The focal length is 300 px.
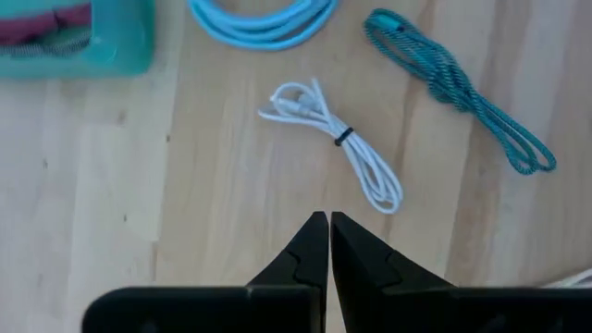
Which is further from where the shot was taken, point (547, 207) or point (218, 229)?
point (218, 229)

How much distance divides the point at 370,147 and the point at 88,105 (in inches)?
10.22

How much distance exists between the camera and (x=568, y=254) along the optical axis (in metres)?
0.198

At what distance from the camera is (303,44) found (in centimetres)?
23.1

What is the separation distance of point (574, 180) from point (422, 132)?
101 millimetres

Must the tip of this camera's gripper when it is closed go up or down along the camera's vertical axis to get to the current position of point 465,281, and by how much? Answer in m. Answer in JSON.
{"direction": "down", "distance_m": 0.061}

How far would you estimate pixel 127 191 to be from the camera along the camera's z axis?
0.889 feet

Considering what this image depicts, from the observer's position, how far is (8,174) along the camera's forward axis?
0.301 m

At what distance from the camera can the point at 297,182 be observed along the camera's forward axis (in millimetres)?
236

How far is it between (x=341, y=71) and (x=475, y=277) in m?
0.178

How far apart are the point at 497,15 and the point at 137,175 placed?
0.308 metres

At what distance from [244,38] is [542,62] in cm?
20.9

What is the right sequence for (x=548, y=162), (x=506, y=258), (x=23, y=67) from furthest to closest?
(x=23, y=67)
(x=506, y=258)
(x=548, y=162)

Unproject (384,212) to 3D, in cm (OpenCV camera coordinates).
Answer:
(6.2, 3.1, 21.7)

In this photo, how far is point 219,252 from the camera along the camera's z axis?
253mm

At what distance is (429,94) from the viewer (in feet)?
0.698

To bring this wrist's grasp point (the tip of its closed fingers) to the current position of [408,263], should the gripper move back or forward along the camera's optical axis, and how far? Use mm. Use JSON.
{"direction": "back", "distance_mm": 42}

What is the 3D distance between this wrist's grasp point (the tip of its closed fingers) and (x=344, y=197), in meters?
0.122

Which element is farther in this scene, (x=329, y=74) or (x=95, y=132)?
(x=95, y=132)

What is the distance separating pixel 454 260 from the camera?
0.699 ft

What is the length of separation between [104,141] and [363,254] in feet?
0.935

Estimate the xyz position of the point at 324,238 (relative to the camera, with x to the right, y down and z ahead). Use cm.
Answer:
(0.7, 1.9, 8.2)

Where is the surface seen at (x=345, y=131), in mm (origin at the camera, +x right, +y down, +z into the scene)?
(32, -26, 206)

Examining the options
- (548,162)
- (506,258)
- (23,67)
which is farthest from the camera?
(23,67)

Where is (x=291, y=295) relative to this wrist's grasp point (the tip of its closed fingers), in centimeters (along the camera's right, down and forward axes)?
(-1.1, -0.4, -7.5)

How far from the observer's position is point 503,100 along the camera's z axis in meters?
0.203
